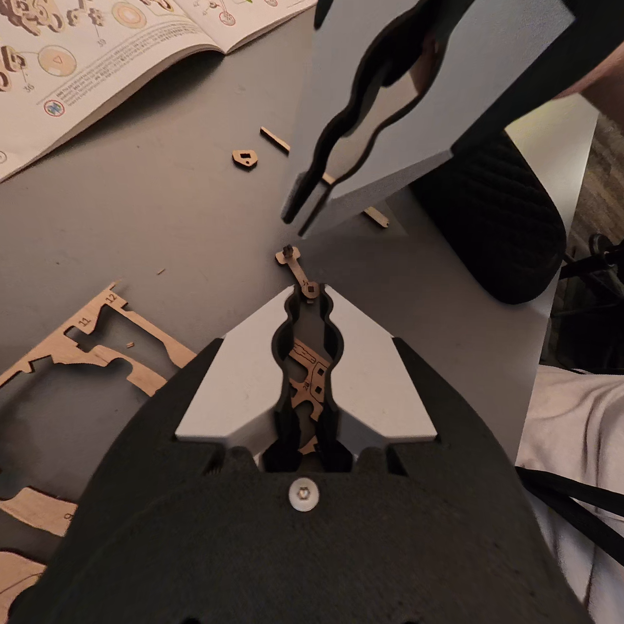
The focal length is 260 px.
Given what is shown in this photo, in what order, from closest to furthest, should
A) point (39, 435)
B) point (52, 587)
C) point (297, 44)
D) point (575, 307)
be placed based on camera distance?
point (52, 587), point (39, 435), point (297, 44), point (575, 307)

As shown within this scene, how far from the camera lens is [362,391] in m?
0.075

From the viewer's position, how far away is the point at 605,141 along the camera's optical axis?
208.0 centimetres

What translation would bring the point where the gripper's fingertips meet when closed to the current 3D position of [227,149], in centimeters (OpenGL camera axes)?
(-5.1, 8.4, -0.6)

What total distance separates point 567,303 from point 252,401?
6.534 ft

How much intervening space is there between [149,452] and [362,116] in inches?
6.30

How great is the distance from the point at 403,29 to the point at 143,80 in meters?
0.133

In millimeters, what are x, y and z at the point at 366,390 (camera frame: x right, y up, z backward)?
(16, -23, -75)

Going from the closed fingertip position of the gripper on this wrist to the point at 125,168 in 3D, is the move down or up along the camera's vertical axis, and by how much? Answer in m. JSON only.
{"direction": "up", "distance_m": 0.060}

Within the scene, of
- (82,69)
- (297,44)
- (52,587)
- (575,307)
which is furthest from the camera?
(575,307)

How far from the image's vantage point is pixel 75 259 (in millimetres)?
120

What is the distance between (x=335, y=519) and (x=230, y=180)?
0.545 ft

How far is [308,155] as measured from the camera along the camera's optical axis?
0.336 ft

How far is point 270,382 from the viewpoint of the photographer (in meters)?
0.079

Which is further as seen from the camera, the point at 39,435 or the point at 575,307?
the point at 575,307

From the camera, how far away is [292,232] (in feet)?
0.534

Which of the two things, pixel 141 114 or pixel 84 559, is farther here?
pixel 141 114

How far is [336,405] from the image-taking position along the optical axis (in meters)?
0.071

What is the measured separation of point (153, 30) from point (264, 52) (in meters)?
0.074

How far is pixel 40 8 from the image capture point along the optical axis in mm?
124

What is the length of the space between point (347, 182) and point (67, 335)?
0.439 feet

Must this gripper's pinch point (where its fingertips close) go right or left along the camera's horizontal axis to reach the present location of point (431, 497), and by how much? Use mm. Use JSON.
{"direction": "right", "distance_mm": 23}

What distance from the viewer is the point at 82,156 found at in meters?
0.129

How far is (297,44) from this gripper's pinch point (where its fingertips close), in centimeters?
19.1

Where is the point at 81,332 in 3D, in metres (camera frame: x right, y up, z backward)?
(-0.101, -0.009, -0.115)

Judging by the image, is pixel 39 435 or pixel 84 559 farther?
pixel 39 435

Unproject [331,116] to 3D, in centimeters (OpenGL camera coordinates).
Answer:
(0.7, 7.1, -9.6)
